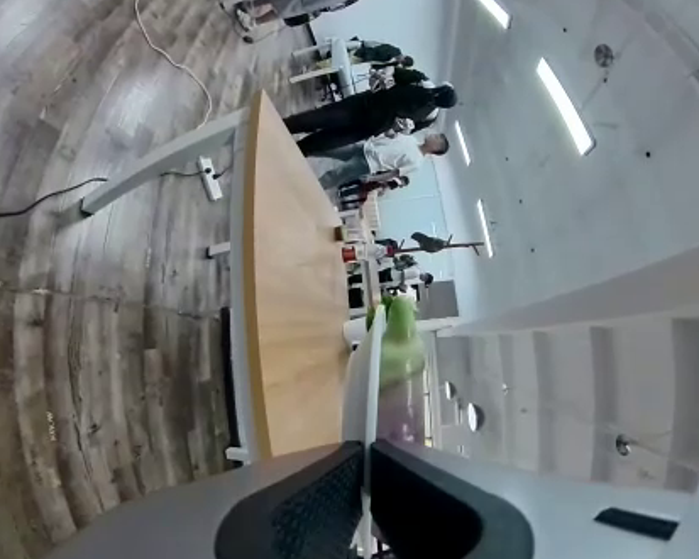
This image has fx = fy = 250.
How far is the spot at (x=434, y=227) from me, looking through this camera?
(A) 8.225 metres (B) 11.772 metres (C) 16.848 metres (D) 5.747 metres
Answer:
(D) 5.747 metres
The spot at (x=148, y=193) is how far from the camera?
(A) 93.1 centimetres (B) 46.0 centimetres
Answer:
(A) 93.1 centimetres
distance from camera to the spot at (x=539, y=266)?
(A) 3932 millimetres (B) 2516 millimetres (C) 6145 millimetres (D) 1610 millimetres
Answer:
(A) 3932 millimetres
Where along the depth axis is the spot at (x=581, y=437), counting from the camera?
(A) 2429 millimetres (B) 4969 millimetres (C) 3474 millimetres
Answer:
(A) 2429 millimetres
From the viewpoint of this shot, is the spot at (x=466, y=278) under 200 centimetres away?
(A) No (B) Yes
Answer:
(A) No
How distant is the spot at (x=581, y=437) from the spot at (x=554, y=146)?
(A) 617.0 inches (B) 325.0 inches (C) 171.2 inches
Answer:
(C) 171.2 inches
